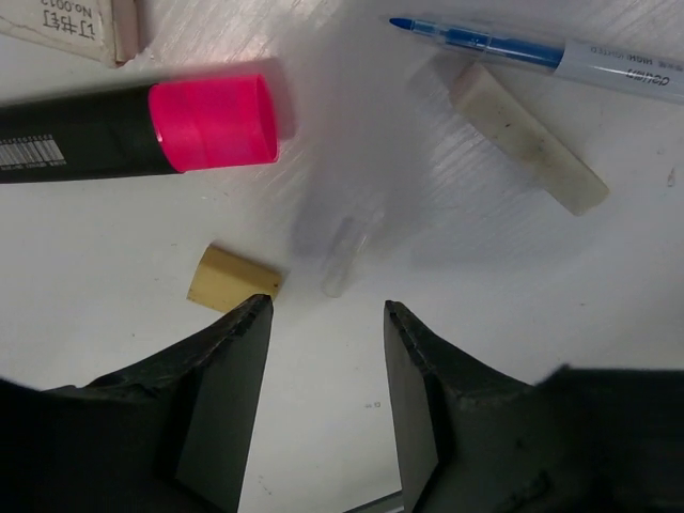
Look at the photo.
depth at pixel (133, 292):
18.4 centimetres
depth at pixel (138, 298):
18.6 centimetres
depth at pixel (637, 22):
11.1 centimetres
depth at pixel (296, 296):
17.9 centimetres
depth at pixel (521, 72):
11.9 centimetres
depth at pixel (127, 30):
11.2 centimetres
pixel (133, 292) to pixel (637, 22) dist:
20.2 centimetres
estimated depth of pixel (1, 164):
13.4 centimetres
